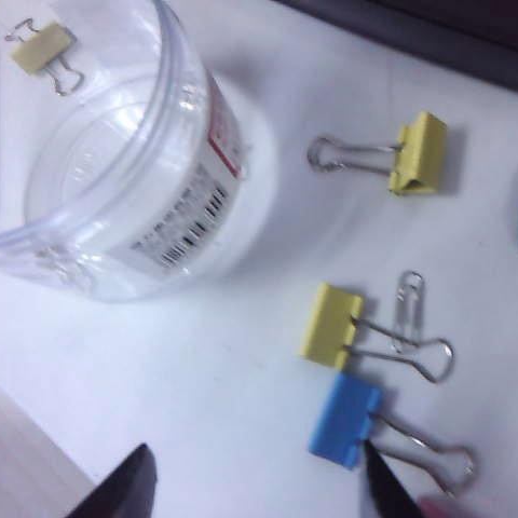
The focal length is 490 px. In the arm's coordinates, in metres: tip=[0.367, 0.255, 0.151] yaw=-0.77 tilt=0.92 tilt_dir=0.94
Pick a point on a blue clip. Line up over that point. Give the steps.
Blue clip: pixel (344, 426)
Spot straight below the gripper: (313, 447)
Error right in the image ≈ 0.010 m
Error up in the image ≈ 0.007 m
Image right, in the arm's axes = (cos(yaw), sin(yaw)) = (cos(-0.77), sin(-0.77)) = (0.718, -0.696)
Image up, in the arm's axes = (-sin(yaw), cos(yaw)) = (0.696, 0.718)
Move = error right × image right + error up × image up = 0.010 × (0.718, -0.696) + 0.007 × (0.696, 0.718) = (0.012, -0.002) m
New position = tip + move = (0.367, 0.255) + (0.012, -0.002) = (0.379, 0.253) m
Distance to move = √(0.012² + (-0.002)²) = 0.012 m
Lined up before the move (within 0.02 m)? 0.012 < 0.02, so yes
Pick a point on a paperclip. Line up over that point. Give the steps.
Paperclip: pixel (44, 49)
Spot straight below the gripper: (313, 447)
Error right in the image ≈ -0.125 m
Error up in the image ≈ 0.167 m
Image right, in the arm's axes = (cos(yaw), sin(yaw)) = (cos(-0.77), sin(-0.77)) = (0.718, -0.696)
Image up, in the arm's axes = (-sin(yaw), cos(yaw)) = (0.696, 0.718)
Move = error right × image right + error up × image up = -0.125 × (0.718, -0.696) + 0.167 × (0.696, 0.718) = (0.026, 0.207) m
New position = tip + move = (0.367, 0.255) + (0.026, 0.207) = (0.393, 0.462) m
Distance to move = √(0.026² + 0.207²) = 0.209 m
Lined up before the move (within 0.02 m)? 0.209 ≥ 0.02, so no
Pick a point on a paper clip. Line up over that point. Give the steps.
Paper clip: pixel (413, 173)
Spot straight below the gripper: (313, 447)
Error right in the image ≈ 0.035 m
Error up in the image ≈ 0.086 m
Image right, in the arm's axes = (cos(yaw), sin(yaw)) = (cos(-0.77), sin(-0.77)) = (0.718, -0.696)
Image up, in the arm's axes = (-sin(yaw), cos(yaw)) = (0.696, 0.718)
Move = error right × image right + error up × image up = 0.035 × (0.718, -0.696) + 0.086 × (0.696, 0.718) = (0.085, 0.037) m
New position = tip + move = (0.367, 0.255) + (0.085, 0.037) = (0.452, 0.292) m
Distance to move = √(0.085² + 0.037²) = 0.093 m
Lined up before the move (within 0.02 m)? 0.093 ≥ 0.02, so no
